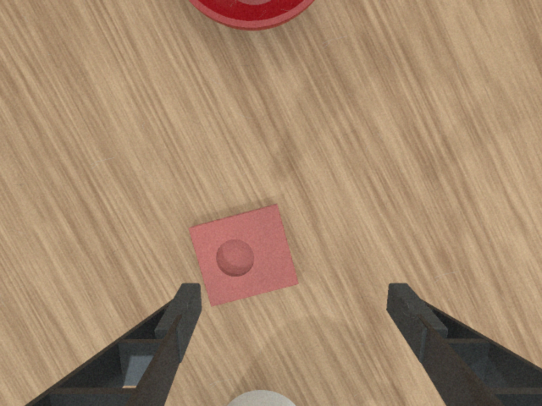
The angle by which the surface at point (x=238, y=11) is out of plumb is 55°.
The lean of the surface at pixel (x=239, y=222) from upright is 90°.
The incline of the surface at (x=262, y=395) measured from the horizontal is 80°.
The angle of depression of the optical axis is 86°.
